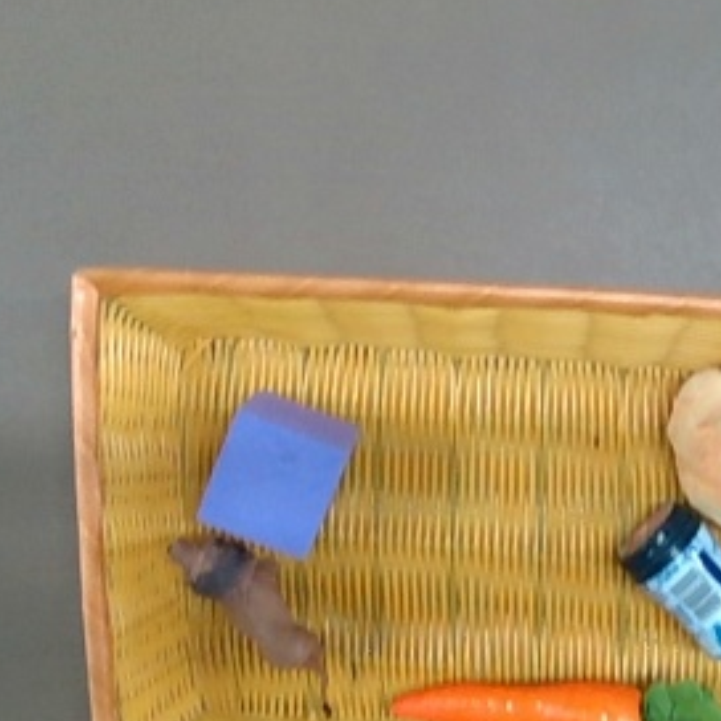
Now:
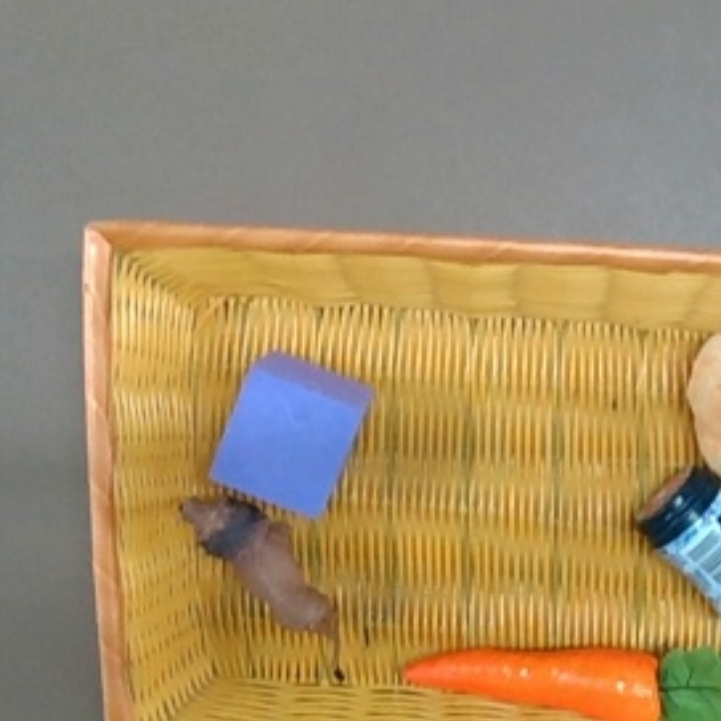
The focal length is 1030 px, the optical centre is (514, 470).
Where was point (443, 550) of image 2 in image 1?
[429, 585]
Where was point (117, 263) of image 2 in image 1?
[105, 309]
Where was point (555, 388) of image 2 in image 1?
[538, 426]
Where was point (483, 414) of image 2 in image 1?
[467, 452]
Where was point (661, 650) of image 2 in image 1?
[644, 683]
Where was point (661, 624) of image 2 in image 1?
[644, 657]
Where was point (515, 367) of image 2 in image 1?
[498, 405]
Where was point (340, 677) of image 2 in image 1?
[328, 712]
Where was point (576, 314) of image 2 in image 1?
[558, 353]
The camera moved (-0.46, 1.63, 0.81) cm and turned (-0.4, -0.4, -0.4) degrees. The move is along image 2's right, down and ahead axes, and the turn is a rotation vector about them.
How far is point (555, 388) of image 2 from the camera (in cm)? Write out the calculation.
In image 1: (538, 426)
Lens distortion: small
Without the rotation = (538, 426) rotated by (0.4, 0.4, 0.4) degrees = (546, 419)
Shift in y = 419 - 388 = 31 px
Pixels from centre = 419 - 470 = -51 px
Depth = (focal length × move down - pixels from centre × move ahead) / shift = (1030 × 1.63 - (-51) × 0.81) / 31 = (1678.9 - (-41.31)) / 31 = 1720.21 / 31 = 55.5 cm
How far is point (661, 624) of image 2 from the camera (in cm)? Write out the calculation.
In image 1: (644, 657)
Lens distortion: small
Without the rotation = (644, 657) rotated by (0.4, 0.4, 0.4) degrees = (650, 651)
Shift in y = 651 - 624 = 27 px
Pixels from centre = 651 - 470 = 181 px
Depth = (focal length × move down - pixels from centre × move ahead) / shift = (1030 × 1.63 - 181 × 0.81) / 27 = (1678.9 - 146.61) / 27 = 1532.29 / 27 = 56.8 cm
